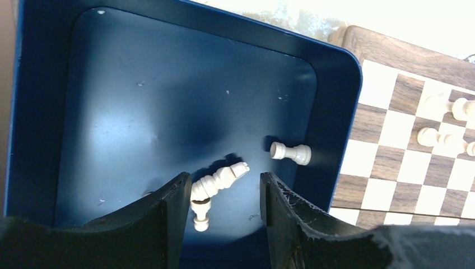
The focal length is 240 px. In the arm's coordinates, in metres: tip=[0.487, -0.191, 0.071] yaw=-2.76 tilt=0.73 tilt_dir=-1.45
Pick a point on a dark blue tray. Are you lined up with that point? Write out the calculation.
Dark blue tray: pixel (163, 85)
Spot straight below the gripper: (217, 159)
Error right in the image ≈ -0.040 m
Error up in the image ≈ 0.058 m
Image right, in the arm's axes = (cos(yaw), sin(yaw)) = (cos(-2.76), sin(-2.76)) = (-0.928, -0.372)
Image up, in the arm's axes = (-sin(yaw), cos(yaw)) = (0.372, -0.928)
Move = error right × image right + error up × image up = -0.040 × (-0.928, -0.372) + 0.058 × (0.372, -0.928) = (0.059, -0.039) m
Goal = tip + move = (0.487, -0.191) + (0.059, -0.039) = (0.546, -0.230) m
Length of the move = √(0.059² + (-0.039)²) = 0.071 m
Lined up (within 0.02 m)? 0.071 ≥ 0.02, so no
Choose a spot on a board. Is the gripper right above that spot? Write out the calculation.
Board: pixel (406, 184)
Spot straight below the gripper: (217, 159)
Error right in the image ≈ 0.170 m
Error up in the image ≈ -0.026 m
Image right, in the arm's axes = (cos(yaw), sin(yaw)) = (cos(-2.76), sin(-2.76)) = (-0.928, -0.372)
Image up, in the arm's axes = (-sin(yaw), cos(yaw)) = (0.372, -0.928)
Move = error right × image right + error up × image up = 0.170 × (-0.928, -0.372) + (-0.026) × (0.372, -0.928) = (-0.167, -0.039) m
Goal = tip + move = (0.487, -0.191) + (-0.167, -0.039) = (0.320, -0.230) m
Length of the move = √((-0.167)² + (-0.039)²) = 0.171 m
Lined up (within 0.02 m)? 0.171 ≥ 0.02, so no
